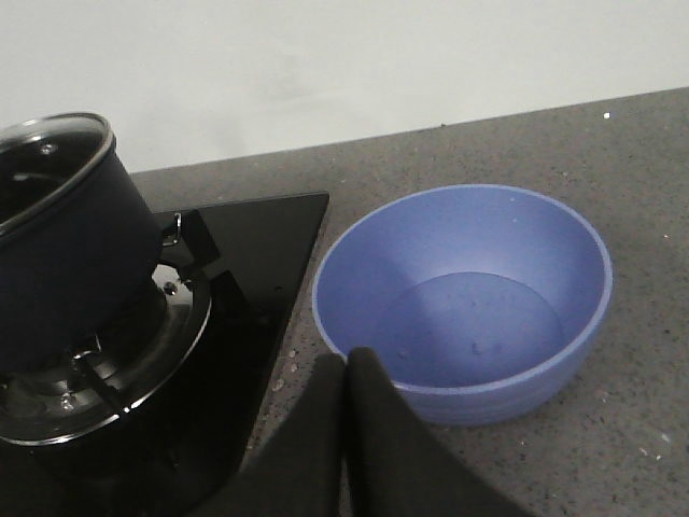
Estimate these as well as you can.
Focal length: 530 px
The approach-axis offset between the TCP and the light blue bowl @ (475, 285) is 8.1 inches.
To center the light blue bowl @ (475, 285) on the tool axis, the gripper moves 3.3 inches to the right and 2.7 inches down.
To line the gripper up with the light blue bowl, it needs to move 3.3 inches to the right.
